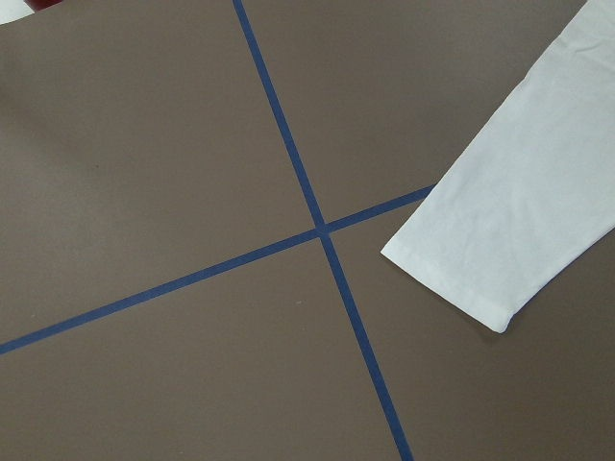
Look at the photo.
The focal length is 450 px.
**Is the distance from the camera to point (160, 353) smaller than the distance from the camera to point (83, 97)?**
Yes

**distance camera point (305, 186)
(Unit: metres)**
0.461

**What's the length of the vector from point (266, 159) to point (51, 125) in metres?**
0.259

**Tell me the distance from the viewpoint to point (51, 125). (Unit: metres)**
0.513

**What is the direct line distance between point (83, 97) and point (305, 186) in metres?**
0.286

**Tell me the distance between the camera and point (284, 385). (Unit: metres)**
0.415

**Where along the depth axis is point (266, 159), counting from the camera in metres?**
0.473

**For this image, determine the depth of point (284, 342). (Unit: metres)**
0.425

